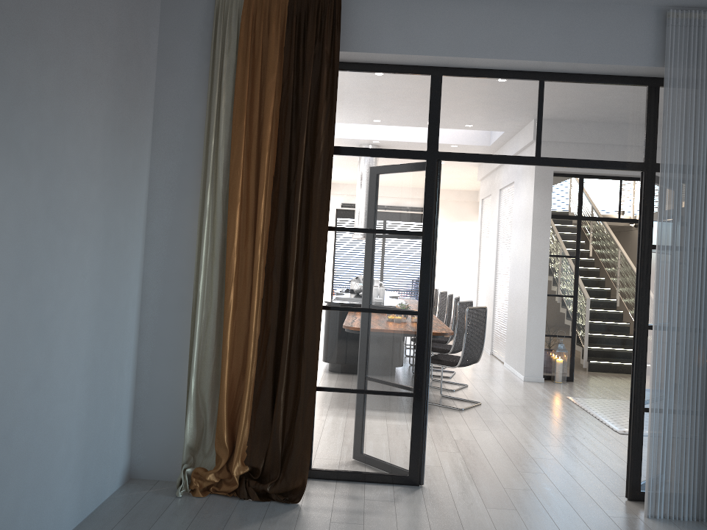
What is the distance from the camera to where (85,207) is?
317 cm

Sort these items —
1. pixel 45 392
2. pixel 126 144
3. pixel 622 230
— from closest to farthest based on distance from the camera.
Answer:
1. pixel 45 392
2. pixel 126 144
3. pixel 622 230

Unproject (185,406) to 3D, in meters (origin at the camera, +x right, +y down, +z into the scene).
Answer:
(-1.03, 0.87, 4.03)

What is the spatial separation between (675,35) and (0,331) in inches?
156

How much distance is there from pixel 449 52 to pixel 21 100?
2.47 meters

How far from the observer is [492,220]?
36.5ft

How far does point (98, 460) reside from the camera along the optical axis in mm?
3559

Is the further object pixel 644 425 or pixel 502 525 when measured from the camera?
pixel 644 425

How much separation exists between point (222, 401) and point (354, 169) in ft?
5.45

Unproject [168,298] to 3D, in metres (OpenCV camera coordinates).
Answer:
(-1.15, 0.20, 4.03)

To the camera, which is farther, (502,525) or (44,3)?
(502,525)

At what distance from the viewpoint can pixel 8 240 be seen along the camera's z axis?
2.52m

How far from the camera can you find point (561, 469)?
15.6 ft

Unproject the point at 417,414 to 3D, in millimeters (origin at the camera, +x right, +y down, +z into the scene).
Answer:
(409, 958, 4205)

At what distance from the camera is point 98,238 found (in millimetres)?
3354

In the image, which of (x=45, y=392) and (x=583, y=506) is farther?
(x=583, y=506)

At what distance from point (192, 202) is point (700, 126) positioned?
3116mm

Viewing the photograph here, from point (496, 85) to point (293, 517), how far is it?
289 cm

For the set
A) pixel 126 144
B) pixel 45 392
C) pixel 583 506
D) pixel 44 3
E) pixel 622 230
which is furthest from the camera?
pixel 622 230

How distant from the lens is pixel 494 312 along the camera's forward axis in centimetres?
1066

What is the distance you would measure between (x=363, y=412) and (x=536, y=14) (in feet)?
8.91

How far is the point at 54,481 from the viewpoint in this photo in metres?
3.06

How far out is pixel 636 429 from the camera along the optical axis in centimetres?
417
